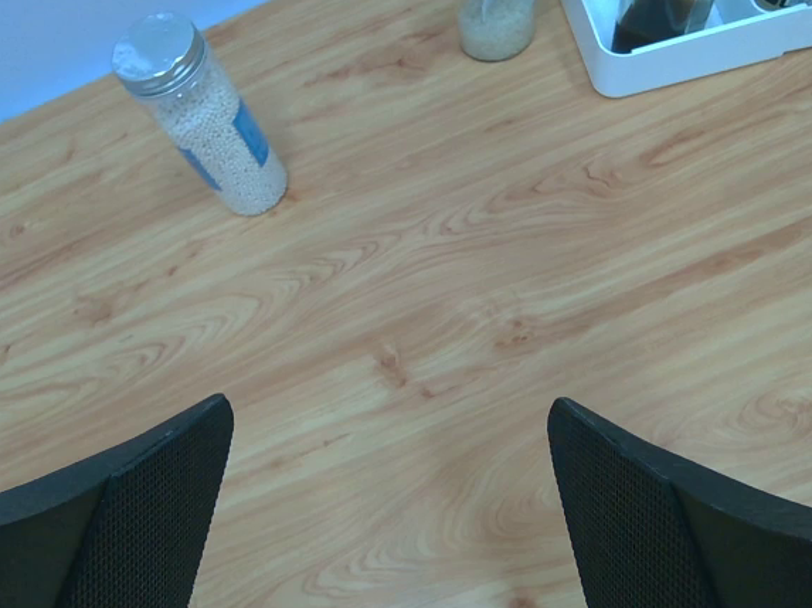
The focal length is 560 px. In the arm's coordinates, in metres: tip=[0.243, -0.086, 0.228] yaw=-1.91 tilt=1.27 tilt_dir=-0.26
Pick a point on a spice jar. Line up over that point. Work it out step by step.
Spice jar: pixel (165, 63)
Where the gripper would land: (471, 501)
Error right in the picture ≈ -0.157 m
Error up in the picture ≈ 0.240 m
Picture right, in the arm's axes = (cos(yaw), sin(yaw)) = (cos(-1.91), sin(-1.91)) = (-0.333, -0.943)
Picture up, in the arm's axes = (-sin(yaw), cos(yaw)) = (0.943, -0.333)
Move = error right · picture right + error up · picture up = -0.157 · (-0.333, -0.943) + 0.240 · (0.943, -0.333) = (0.279, 0.068) m
Goal = tip + move = (0.243, -0.086) + (0.279, 0.068) = (0.522, -0.018) m
Length of the move = √(0.279² + 0.068²) = 0.287 m
Already lined up (within 0.02 m)? 0.287 ≥ 0.02, so no
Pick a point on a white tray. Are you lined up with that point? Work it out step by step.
White tray: pixel (744, 34)
Where the gripper would land: (471, 501)
Error right in the picture ≈ 0.211 m
Error up in the picture ≈ 0.308 m
Picture right, in the arm's axes = (cos(yaw), sin(yaw)) = (cos(-1.91), sin(-1.91)) = (-0.333, -0.943)
Picture up, in the arm's axes = (-sin(yaw), cos(yaw)) = (0.943, -0.333)
Move = error right · picture right + error up · picture up = 0.211 · (-0.333, -0.943) + 0.308 · (0.943, -0.333) = (0.220, -0.302) m
Goal = tip + move = (0.243, -0.086) + (0.220, -0.302) = (0.463, -0.388) m
Length of the move = √(0.220² + (-0.302)²) = 0.374 m
Lined up (within 0.02 m)? 0.374 ≥ 0.02, so no
